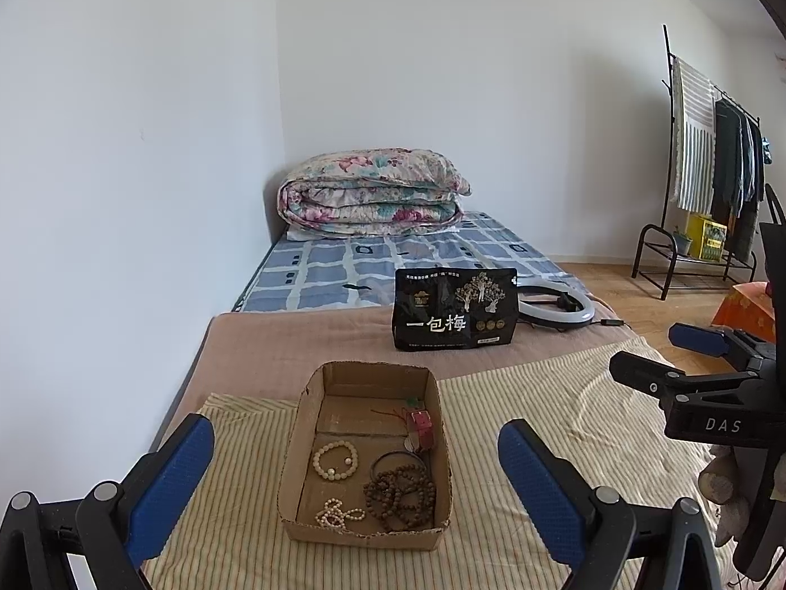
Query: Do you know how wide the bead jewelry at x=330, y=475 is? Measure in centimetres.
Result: 5.8 cm
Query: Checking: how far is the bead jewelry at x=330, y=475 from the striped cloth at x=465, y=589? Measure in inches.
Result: 8.3 in
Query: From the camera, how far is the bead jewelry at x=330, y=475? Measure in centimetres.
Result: 39.4 cm
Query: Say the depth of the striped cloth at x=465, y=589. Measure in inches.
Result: 10.2 in
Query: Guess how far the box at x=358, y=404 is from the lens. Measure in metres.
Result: 0.505 m
